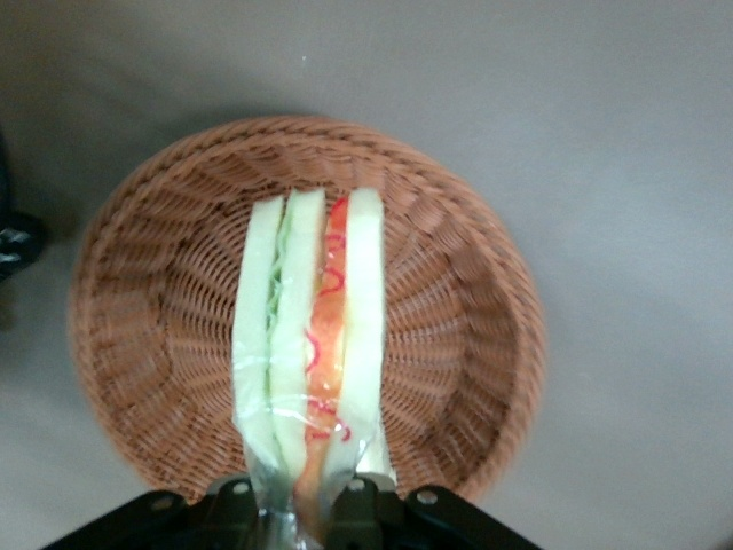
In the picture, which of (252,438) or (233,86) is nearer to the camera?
(252,438)

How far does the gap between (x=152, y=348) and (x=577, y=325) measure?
295mm

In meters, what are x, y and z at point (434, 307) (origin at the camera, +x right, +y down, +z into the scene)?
(0.042, 0.017, 0.288)

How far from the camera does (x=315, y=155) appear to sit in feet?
0.789

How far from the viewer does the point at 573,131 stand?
26.6cm

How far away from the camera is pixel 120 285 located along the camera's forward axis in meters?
0.280

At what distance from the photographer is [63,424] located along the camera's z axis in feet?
1.185

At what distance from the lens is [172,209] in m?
0.266

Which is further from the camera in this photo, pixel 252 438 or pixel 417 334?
pixel 417 334

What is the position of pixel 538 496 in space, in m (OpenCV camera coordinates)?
(0.133, 0.170, 0.348)

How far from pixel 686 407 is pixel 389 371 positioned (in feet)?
0.706

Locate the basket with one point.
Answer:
[139, 345]

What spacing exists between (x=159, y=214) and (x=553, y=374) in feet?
0.926

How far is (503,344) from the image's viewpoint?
0.266 meters

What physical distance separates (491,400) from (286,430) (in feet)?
0.639

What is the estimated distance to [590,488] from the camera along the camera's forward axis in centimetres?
34.2

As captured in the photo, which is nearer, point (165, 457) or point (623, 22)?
point (623, 22)

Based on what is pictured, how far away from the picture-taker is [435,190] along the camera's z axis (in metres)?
0.228
